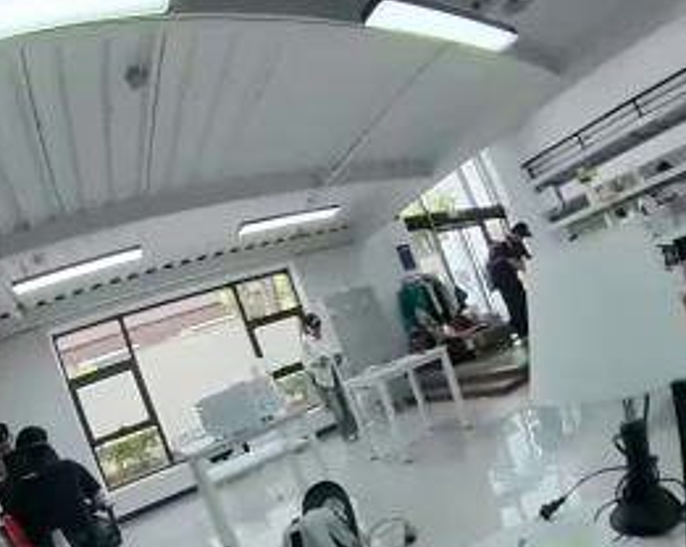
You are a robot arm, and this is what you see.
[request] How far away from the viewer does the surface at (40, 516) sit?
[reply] Somewhere near 57.5 in.
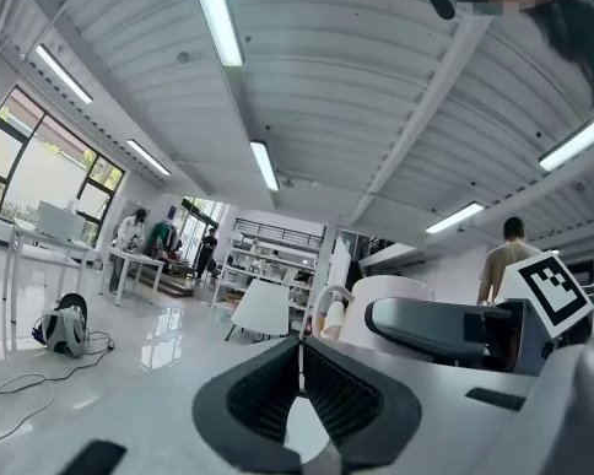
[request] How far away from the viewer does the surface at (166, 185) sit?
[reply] Somewhere near 178.8 in.
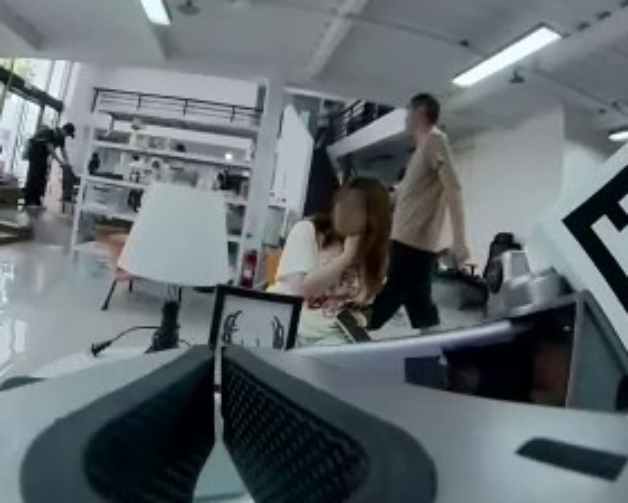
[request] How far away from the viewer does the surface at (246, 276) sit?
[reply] Somewhere near 146.8 in.
